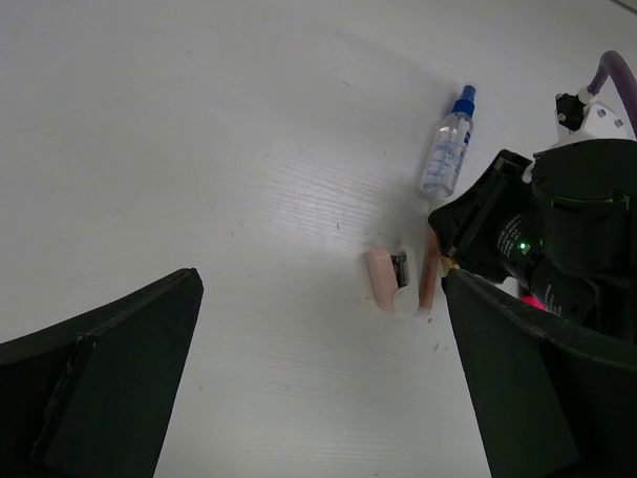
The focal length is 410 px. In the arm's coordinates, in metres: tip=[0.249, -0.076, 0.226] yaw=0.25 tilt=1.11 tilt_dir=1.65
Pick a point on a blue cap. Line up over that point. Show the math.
Blue cap: at (465, 105)
Where the gripper would land: (250, 299)
Gap right in the image ≈ 0.213 m
Gap up in the image ≈ 0.201 m
Image right, in the arm's axes = (cos(yaw), sin(yaw)) = (cos(0.25), sin(0.25)) = (0.969, 0.247)
Image up, in the arm's axes = (-sin(yaw), cos(yaw)) = (-0.247, 0.969)
Move = gap right × image right + gap up × image up = 0.213 × (0.969, 0.247) + 0.201 × (-0.247, 0.969) = (0.157, 0.247) m
Target = tip + move = (0.249, -0.076) + (0.157, 0.247) = (0.406, 0.171) m
Distance to move = √(0.157² + 0.247²) = 0.293 m
Already lined up (within 0.02 m)? 0.293 ≥ 0.02, so no
